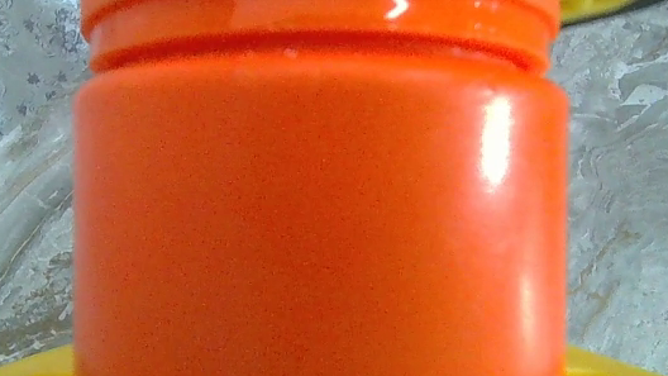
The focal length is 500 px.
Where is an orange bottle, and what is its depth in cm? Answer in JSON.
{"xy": [320, 127], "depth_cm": 4.5}
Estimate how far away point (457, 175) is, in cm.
4.7
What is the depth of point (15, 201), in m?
0.421
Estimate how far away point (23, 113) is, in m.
0.509
